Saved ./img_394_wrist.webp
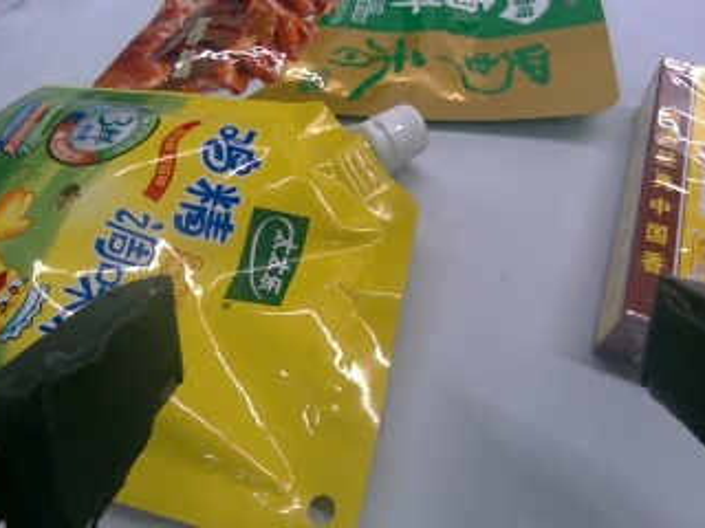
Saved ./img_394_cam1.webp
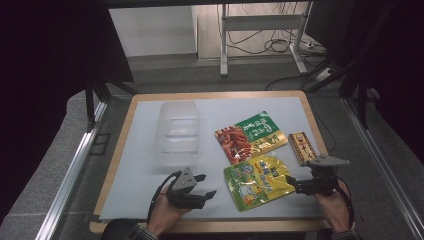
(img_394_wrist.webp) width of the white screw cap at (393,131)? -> Approx. 2.1 centimeters.
